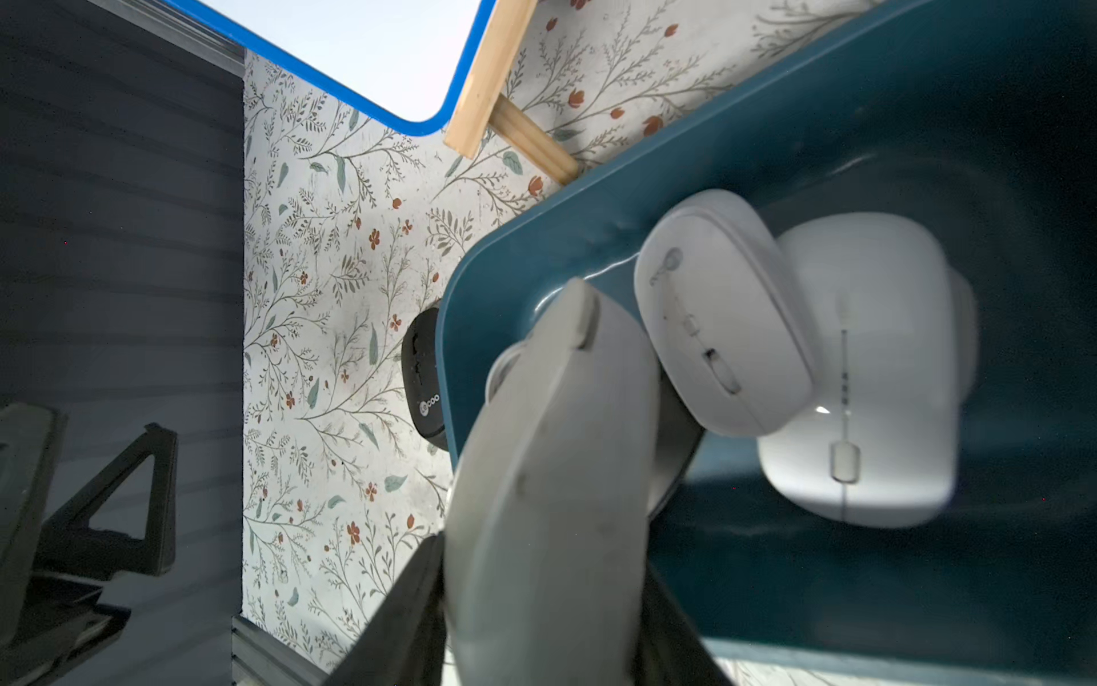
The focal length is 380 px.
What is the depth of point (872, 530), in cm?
14.7
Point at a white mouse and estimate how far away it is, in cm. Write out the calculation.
Location: (725, 318)
Endpoints: (673, 208), (779, 428)
Span in pixels = sqrt((779 - 673)**2 + (428 - 208)**2) = 244 px
Physical span ~ 8.9 cm
Distance from the camera = focal length * physical span / span in pixels = 380 * 8.9 / 244 = 13.9 cm
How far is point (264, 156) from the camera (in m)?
0.501
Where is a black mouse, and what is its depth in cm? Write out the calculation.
Location: (417, 349)
Endpoints: (418, 315), (426, 439)
Span in pixels = sqrt((426 - 418)**2 + (439 - 315)**2) = 124 px
Physical span ~ 8.5 cm
Distance from the camera = focal length * physical span / span in pixels = 380 * 8.5 / 124 = 26.0 cm
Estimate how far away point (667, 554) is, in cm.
17.9
